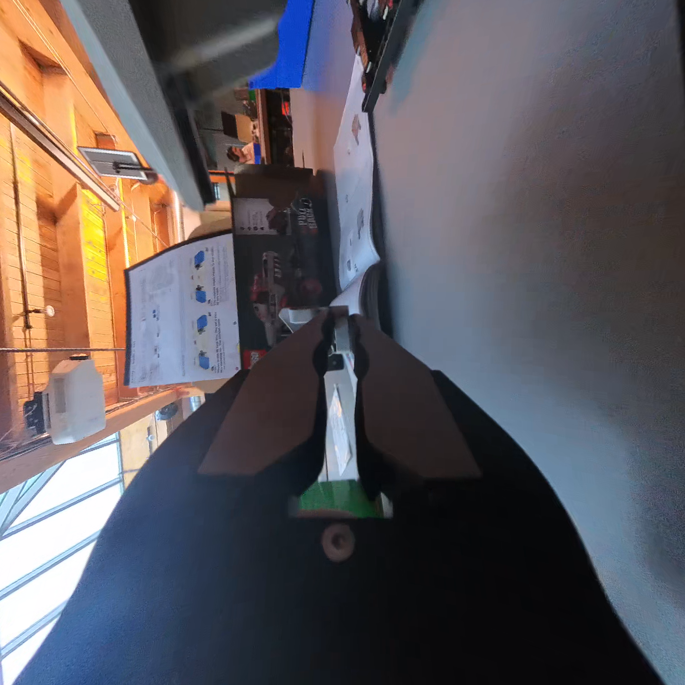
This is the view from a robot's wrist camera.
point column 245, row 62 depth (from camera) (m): 0.119
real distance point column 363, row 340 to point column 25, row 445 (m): 3.798
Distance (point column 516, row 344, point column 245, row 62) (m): 0.162
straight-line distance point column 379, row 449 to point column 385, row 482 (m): 0.009
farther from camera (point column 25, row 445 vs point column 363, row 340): point column 25, row 445
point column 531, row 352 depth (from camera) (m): 0.113
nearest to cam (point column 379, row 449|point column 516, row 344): point column 379, row 449
